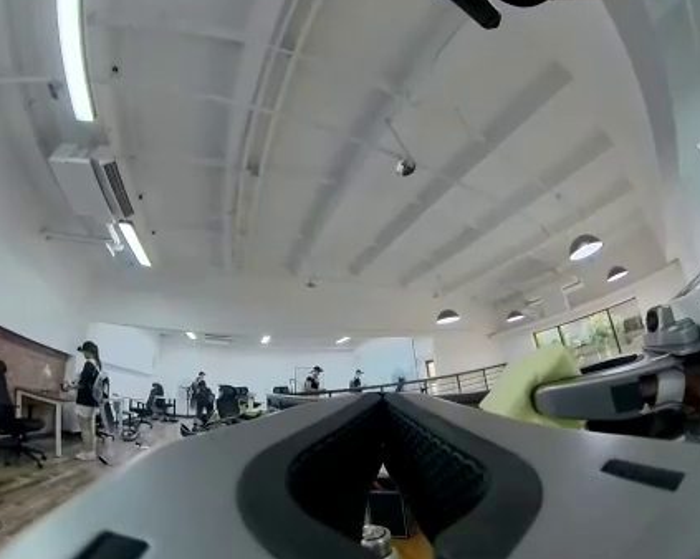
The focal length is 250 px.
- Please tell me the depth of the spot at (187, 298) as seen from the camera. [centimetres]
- 450.7cm
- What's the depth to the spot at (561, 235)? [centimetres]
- 416.0cm
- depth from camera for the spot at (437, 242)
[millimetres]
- 4868mm
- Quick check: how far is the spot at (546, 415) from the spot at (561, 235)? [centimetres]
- 598.2cm
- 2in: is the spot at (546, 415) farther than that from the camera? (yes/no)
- yes
